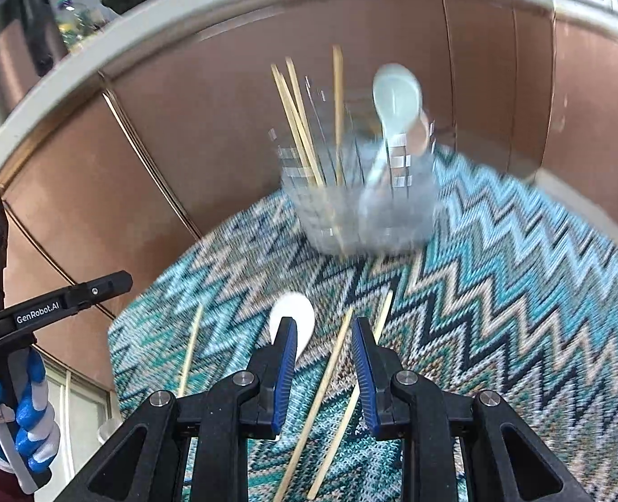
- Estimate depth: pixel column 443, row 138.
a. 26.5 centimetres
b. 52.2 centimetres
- b
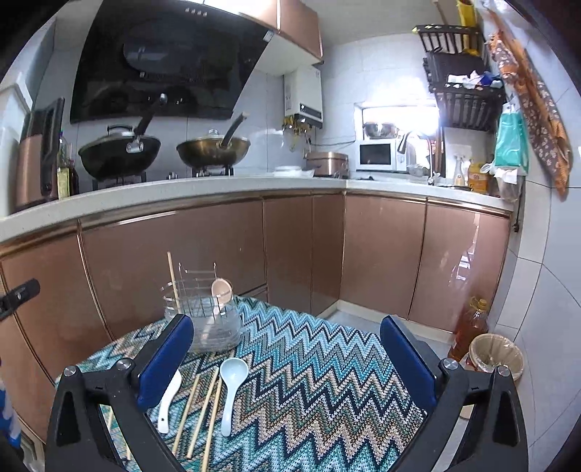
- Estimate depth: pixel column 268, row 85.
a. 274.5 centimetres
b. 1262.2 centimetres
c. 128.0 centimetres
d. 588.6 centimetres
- c
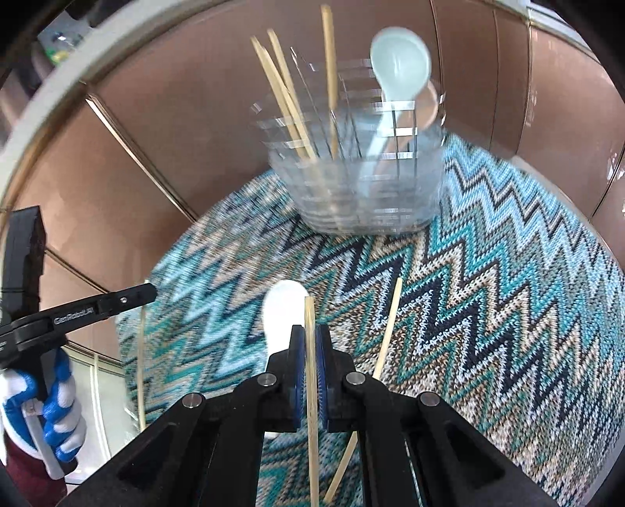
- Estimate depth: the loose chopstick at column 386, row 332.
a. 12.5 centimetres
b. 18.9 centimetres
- b
